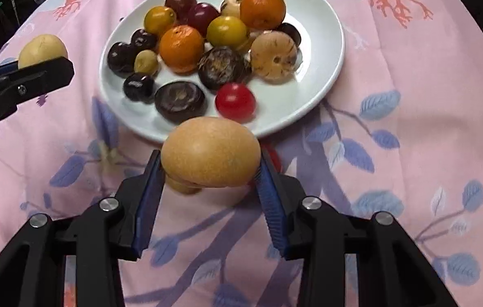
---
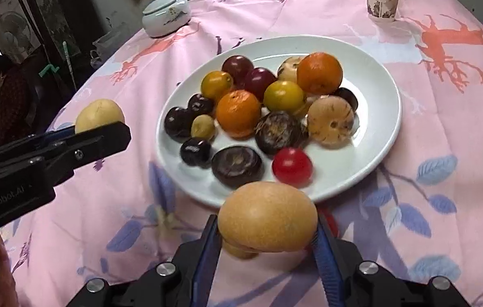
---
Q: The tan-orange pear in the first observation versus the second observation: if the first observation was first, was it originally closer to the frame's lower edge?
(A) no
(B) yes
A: (A)
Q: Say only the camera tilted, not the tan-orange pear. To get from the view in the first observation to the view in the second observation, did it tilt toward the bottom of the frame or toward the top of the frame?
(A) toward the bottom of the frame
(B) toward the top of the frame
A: (B)
